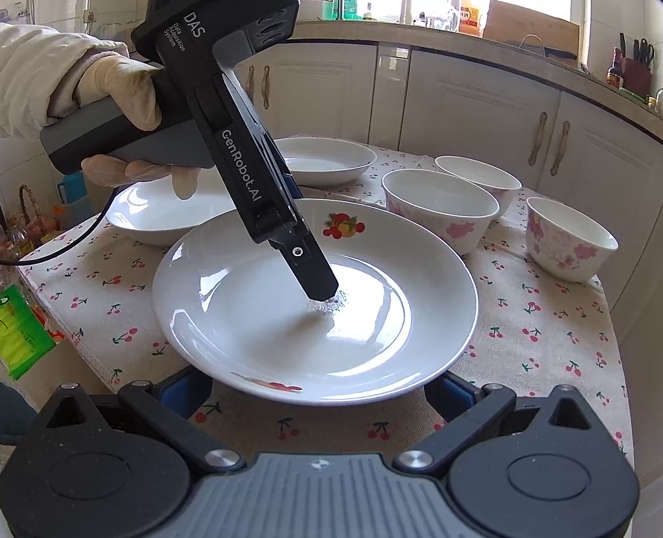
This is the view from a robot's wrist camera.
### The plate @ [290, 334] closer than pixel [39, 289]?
yes

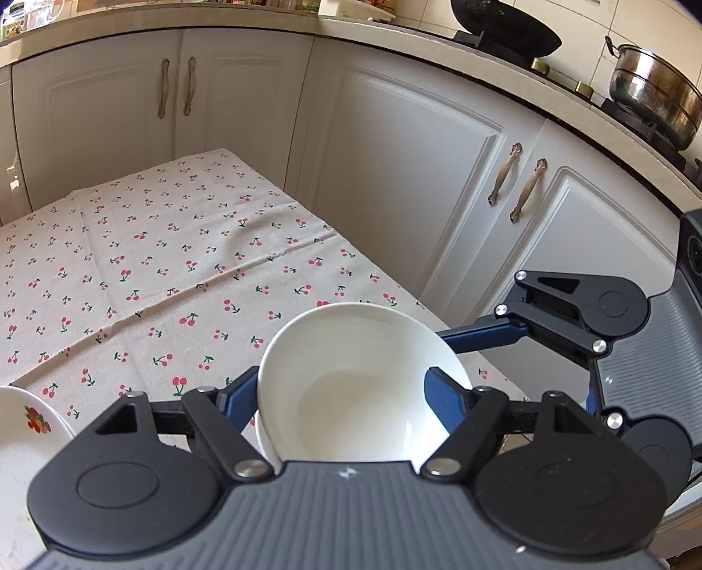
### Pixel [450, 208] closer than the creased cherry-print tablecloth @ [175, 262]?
no

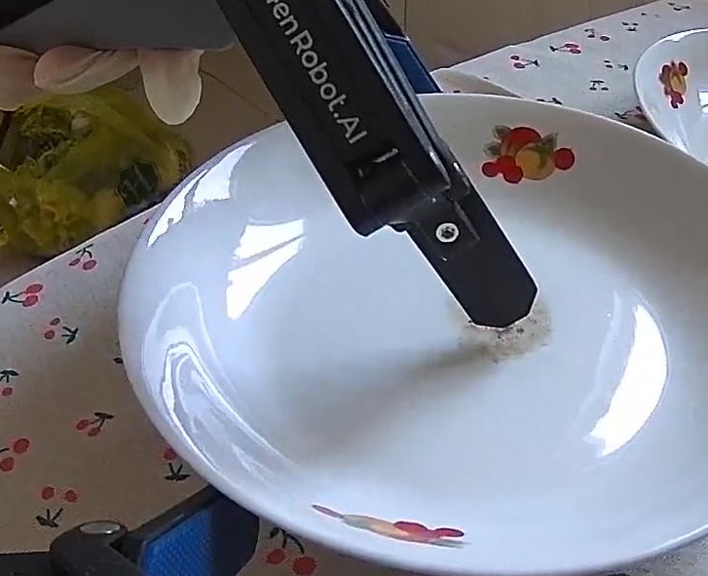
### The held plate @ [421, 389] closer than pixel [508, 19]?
yes

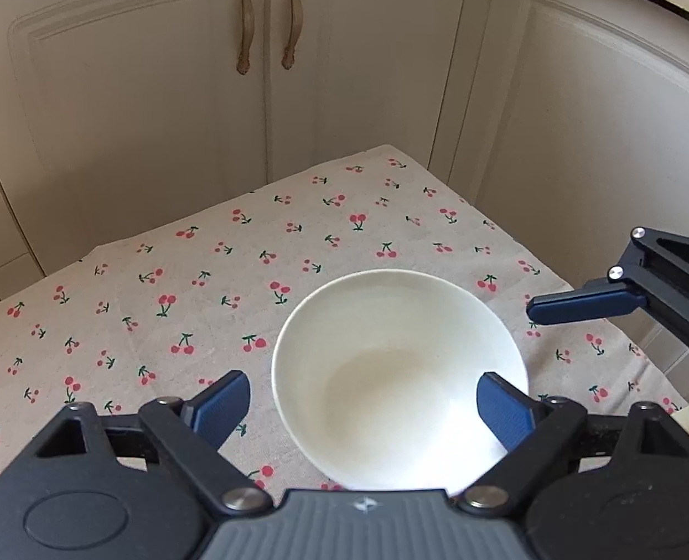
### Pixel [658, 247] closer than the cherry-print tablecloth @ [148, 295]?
yes

